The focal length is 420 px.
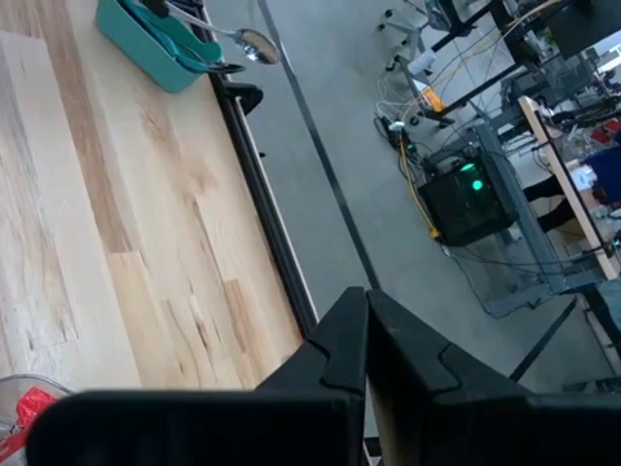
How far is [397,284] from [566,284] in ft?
4.014

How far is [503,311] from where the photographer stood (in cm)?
308.0

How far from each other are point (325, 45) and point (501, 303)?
228.0 centimetres

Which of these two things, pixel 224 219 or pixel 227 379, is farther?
pixel 224 219

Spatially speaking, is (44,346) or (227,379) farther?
(227,379)

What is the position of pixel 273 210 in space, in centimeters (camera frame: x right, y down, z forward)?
(-5.4, -3.4, 63.1)

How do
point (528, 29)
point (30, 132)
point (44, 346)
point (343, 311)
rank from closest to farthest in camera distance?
1. point (343, 311)
2. point (44, 346)
3. point (30, 132)
4. point (528, 29)

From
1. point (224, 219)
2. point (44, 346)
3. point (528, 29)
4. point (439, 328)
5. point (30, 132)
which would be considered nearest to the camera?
point (44, 346)

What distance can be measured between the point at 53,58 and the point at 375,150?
251.0 cm

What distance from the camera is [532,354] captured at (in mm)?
3275

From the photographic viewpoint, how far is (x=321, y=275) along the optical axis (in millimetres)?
1985

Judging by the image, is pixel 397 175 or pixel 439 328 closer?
pixel 439 328

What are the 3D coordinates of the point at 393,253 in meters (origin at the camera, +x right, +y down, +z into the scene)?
(0.501, 0.120, 2.497)

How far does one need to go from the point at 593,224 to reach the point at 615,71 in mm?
1617

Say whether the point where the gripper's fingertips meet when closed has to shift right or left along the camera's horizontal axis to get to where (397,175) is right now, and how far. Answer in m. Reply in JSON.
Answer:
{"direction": "right", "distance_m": 0.605}

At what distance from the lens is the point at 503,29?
2.901m

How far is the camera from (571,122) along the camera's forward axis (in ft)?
9.986

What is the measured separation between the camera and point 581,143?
9.505ft

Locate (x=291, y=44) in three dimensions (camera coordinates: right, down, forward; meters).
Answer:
(-0.116, -1.195, 2.672)

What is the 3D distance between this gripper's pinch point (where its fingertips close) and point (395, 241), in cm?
250.7

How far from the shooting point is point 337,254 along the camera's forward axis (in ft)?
6.975

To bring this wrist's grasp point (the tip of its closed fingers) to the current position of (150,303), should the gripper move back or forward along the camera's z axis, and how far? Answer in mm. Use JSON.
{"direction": "forward", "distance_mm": 356}

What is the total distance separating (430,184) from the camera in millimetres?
3028

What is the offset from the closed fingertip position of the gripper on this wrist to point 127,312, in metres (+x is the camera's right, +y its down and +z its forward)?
(-0.205, 0.064, 0.335)

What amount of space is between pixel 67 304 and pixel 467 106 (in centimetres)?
390.2

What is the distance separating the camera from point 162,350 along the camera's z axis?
0.452 metres

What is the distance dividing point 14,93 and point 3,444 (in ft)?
1.142
